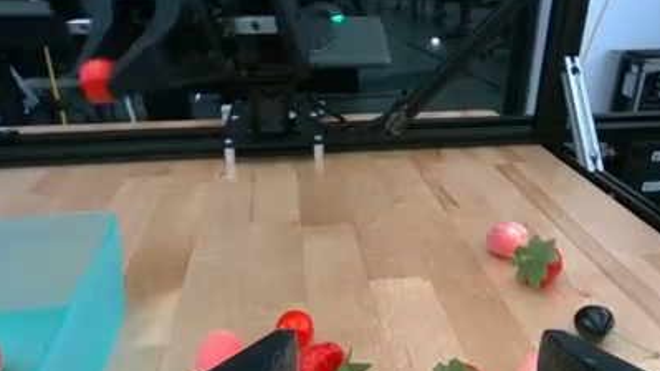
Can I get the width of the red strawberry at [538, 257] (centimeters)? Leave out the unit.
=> 3
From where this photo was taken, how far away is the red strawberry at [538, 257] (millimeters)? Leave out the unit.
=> 397
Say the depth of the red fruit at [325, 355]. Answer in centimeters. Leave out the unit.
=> 29
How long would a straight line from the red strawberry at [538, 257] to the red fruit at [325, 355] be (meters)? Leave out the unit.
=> 0.19
